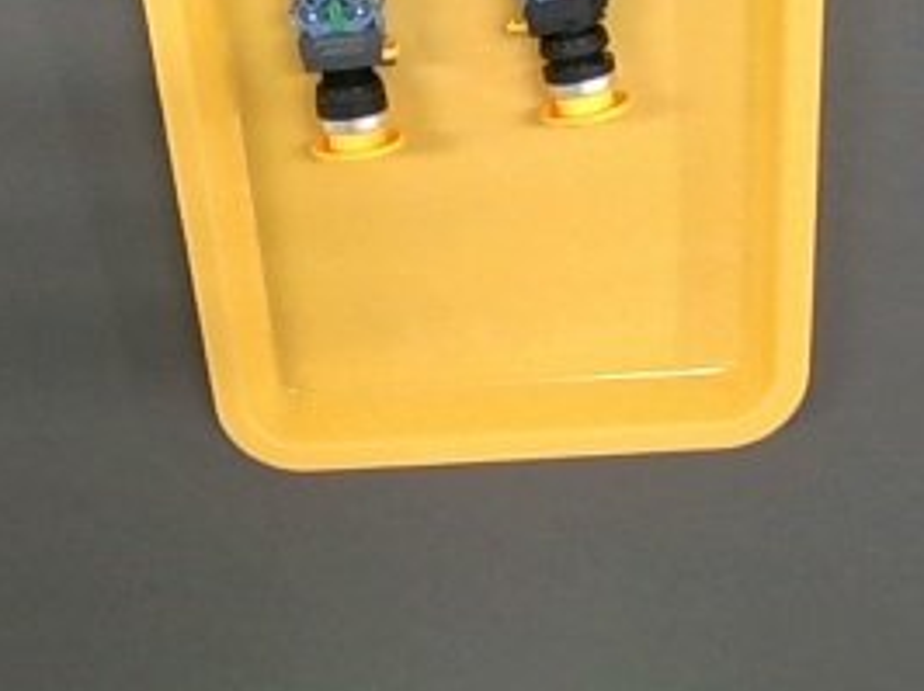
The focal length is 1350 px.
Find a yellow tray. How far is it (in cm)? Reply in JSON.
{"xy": [508, 289], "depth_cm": 60.9}
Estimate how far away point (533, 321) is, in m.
0.615
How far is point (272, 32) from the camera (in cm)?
56.0
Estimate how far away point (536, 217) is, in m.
0.594
